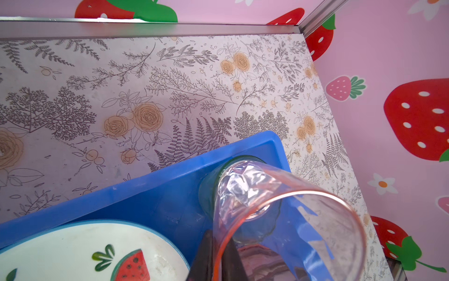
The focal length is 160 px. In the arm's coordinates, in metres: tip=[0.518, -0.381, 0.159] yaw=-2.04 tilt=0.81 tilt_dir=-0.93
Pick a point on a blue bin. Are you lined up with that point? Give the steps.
Blue bin: pixel (155, 200)
Spot straight below the gripper: (173, 210)
Error right in the image ≈ -0.025 m
Error up in the image ≈ 0.013 m
Image right, in the arm's axes = (cos(yaw), sin(yaw)) = (cos(-2.04), sin(-2.04)) = (-0.452, -0.892)
Image up, in the arm's axes = (-sin(yaw), cos(yaw)) = (0.892, -0.452)
Move = error right · image right + error up · image up = -0.025 · (-0.452, -0.892) + 0.013 · (0.892, -0.452) = (0.023, 0.016) m
New position = tip + move = (0.518, -0.381) + (0.023, 0.016) = (0.541, -0.365) m
Distance to move = √(0.023² + 0.016²) = 0.028 m
Lined up (within 0.02 m)? 0.028 ≥ 0.02, so no
